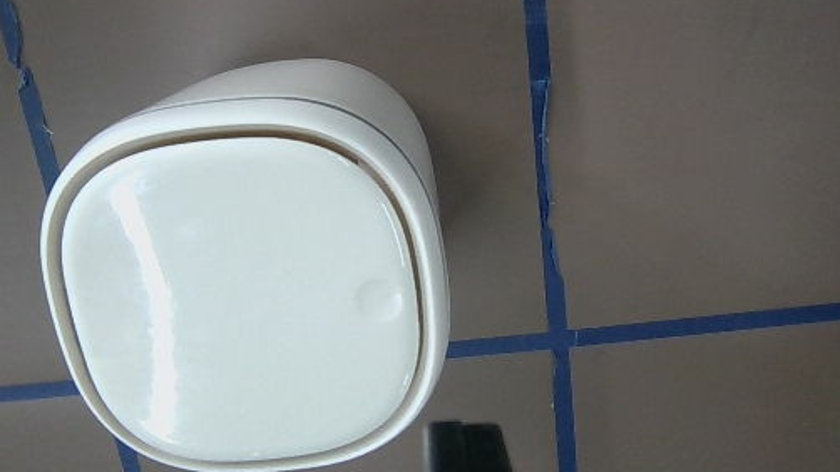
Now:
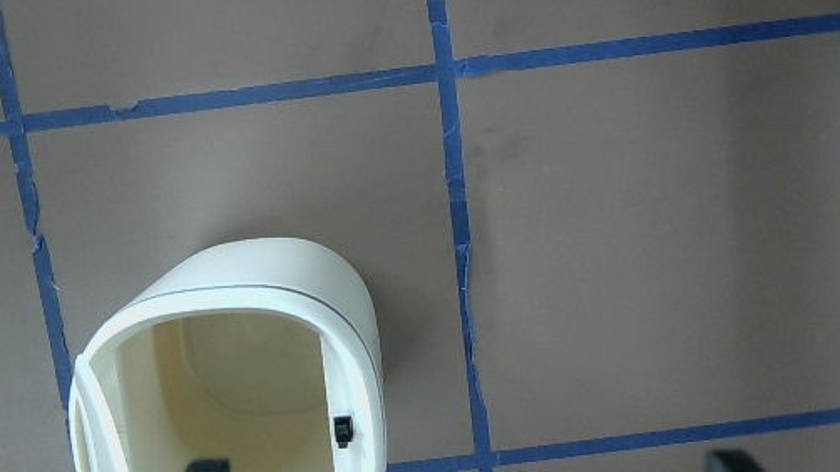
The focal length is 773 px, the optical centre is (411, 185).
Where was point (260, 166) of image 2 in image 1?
out of view
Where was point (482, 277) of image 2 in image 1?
[564, 120]
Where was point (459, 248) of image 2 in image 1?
[536, 84]
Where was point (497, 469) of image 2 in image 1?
[575, 350]
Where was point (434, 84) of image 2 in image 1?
out of view
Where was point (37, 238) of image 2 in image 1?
[22, 71]
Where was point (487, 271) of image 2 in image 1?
[570, 113]
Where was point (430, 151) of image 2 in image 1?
out of view
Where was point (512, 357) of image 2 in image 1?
[598, 219]
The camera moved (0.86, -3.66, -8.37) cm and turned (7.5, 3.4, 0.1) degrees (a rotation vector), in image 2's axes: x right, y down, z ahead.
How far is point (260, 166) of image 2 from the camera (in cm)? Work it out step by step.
In image 1: out of view, so can't triangulate
Estimated depth ≈ 44.1 cm
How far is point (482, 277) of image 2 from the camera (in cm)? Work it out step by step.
In image 1: (564, 120)
Lens distortion: small
Corrected for the turn = (564, 120) rotated by (-7.5, -3.4, -0.1) degrees = (516, 221)
Parallax in y = 221 − 277 = -56 px
Pixels from centre = 221 − 185 = 36 px
Depth = (focal length × move down − pixels from centre × move ahead) / parallax = (773 × (-3.66) − 36 × (-8.37)) / (-56) = (-2829.18 − (-301.32)) / (-56) = -2527.86 / (-56) = 45.1 cm
